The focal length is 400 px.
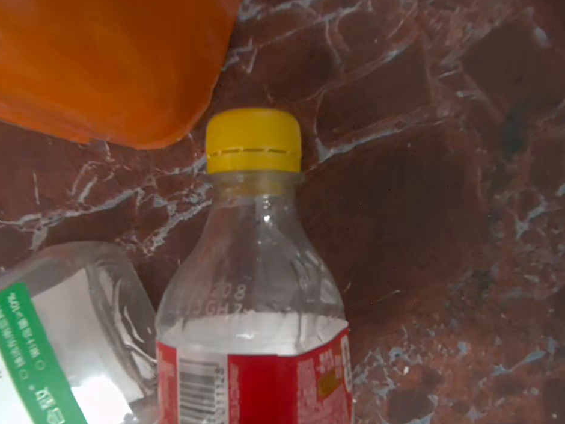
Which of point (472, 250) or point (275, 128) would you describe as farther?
point (472, 250)

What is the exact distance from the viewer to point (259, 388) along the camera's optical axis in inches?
3.76

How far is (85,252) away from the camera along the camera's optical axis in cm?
13.2

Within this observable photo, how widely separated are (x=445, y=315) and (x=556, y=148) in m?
0.070

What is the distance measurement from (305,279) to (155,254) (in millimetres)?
75

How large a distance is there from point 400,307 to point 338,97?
0.079 m

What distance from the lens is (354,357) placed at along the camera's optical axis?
0.155m

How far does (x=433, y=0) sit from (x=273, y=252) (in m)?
0.114

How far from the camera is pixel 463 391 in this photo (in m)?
0.153

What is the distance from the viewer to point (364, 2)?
0.163 m

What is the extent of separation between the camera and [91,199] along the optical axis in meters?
0.163

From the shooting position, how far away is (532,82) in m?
0.159

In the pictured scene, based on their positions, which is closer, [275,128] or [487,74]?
[275,128]

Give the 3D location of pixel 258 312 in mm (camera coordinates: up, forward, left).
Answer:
(-24, 101, 6)

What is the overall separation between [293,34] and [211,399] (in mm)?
129

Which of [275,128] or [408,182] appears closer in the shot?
[275,128]

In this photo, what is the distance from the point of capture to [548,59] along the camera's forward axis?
159 millimetres

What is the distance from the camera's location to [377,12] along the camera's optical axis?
0.535 feet

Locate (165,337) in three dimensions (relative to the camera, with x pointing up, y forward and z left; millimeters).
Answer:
(-33, 107, 32)

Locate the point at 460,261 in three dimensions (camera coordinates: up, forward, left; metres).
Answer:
(-0.018, 0.156, -0.066)

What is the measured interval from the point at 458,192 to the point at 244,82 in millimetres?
91
